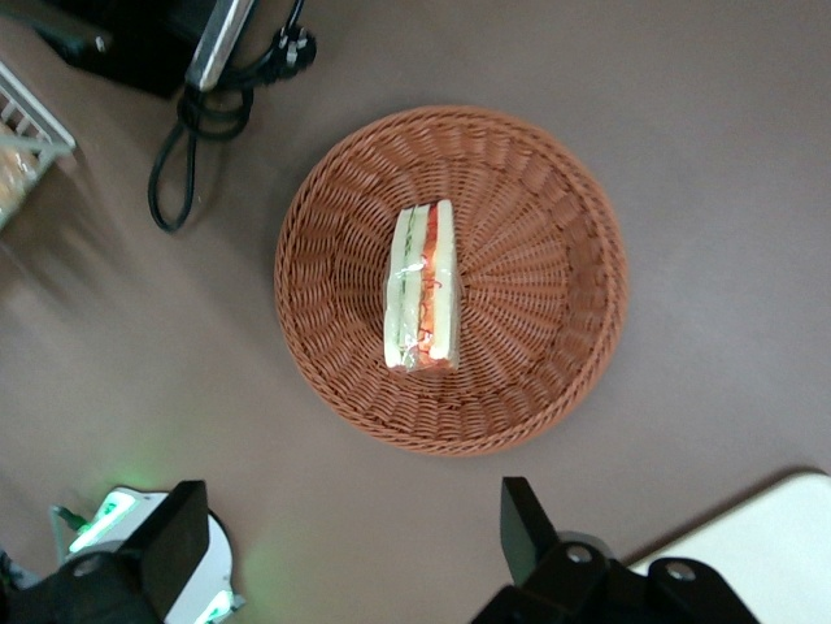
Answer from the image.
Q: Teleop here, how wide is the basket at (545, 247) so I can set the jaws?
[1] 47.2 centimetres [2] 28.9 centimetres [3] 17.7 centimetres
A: [2]
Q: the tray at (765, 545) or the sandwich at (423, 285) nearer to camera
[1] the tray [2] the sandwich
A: [2]
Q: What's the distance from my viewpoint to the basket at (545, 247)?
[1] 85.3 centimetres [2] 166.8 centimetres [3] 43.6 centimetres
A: [3]
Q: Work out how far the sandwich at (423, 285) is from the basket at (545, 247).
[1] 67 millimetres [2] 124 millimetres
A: [2]
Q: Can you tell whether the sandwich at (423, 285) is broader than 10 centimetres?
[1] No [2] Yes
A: [1]
